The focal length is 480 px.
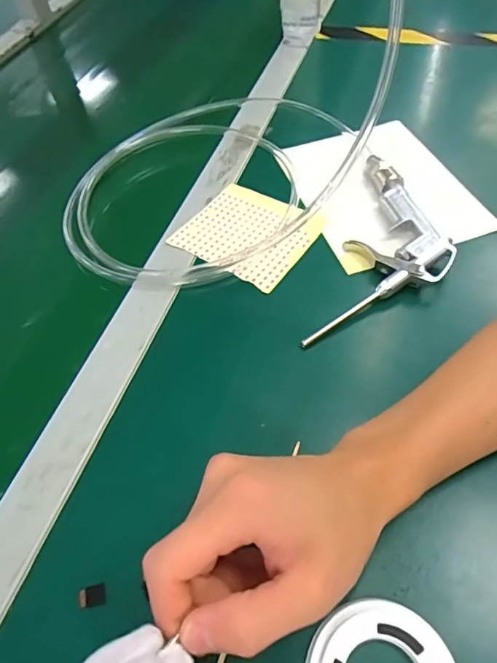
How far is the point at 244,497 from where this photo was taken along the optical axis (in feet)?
0.670

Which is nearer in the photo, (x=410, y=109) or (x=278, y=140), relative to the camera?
(x=278, y=140)

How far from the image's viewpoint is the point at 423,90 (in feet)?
2.221

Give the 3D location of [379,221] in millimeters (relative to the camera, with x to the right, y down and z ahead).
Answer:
(117, -98, 431)

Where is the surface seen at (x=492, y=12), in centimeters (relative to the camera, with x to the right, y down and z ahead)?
(56.2, -73.5, 110.5)

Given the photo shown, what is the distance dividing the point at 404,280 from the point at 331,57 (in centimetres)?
45.0

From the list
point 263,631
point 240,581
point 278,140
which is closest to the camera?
point 263,631

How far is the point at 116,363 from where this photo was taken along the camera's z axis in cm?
35.9

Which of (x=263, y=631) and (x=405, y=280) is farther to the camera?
(x=405, y=280)

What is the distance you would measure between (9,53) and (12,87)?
133 mm

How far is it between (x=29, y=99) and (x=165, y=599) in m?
0.655

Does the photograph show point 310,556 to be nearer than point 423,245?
Yes

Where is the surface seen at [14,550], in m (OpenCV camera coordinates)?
(-0.137, 0.129, 0.283)

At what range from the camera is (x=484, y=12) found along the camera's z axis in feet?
3.636

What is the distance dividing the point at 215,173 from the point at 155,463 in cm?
30.8

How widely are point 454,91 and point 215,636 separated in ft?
2.371

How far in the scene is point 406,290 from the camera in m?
0.380

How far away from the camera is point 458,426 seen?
0.262 metres

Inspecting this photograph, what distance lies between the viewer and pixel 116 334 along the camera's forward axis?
377mm

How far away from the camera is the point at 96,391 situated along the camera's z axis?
0.345 m

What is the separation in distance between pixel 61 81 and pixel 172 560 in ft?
2.417

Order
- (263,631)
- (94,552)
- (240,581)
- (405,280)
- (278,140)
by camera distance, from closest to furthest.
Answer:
(263,631) < (240,581) < (94,552) < (405,280) < (278,140)

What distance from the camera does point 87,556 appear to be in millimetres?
280
